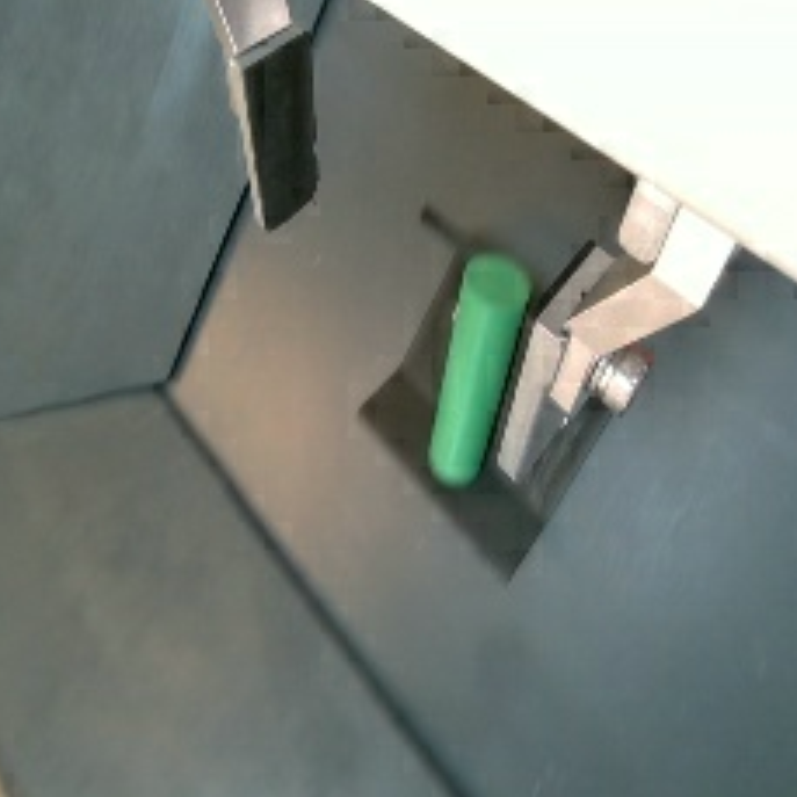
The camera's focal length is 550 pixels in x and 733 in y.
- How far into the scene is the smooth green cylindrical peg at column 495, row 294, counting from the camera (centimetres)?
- approximately 25.8 centimetres
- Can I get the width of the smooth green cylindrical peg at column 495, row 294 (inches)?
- approximately 1.2 inches
